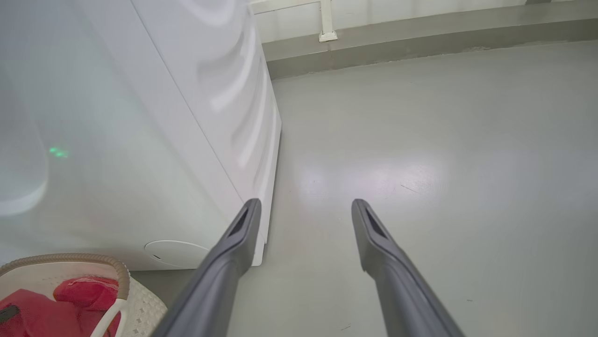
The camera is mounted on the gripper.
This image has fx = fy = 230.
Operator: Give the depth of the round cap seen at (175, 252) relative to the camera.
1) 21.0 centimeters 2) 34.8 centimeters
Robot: 2)
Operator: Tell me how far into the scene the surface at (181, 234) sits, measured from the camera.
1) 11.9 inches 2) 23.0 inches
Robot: 1)
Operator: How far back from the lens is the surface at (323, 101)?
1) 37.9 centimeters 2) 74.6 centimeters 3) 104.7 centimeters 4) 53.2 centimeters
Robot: 2)
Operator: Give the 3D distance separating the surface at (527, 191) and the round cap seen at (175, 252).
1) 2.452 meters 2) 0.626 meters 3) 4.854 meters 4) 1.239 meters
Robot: 2)
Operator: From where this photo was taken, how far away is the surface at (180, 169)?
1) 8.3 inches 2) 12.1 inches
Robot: 1)
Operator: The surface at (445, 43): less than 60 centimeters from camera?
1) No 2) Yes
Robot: 1)
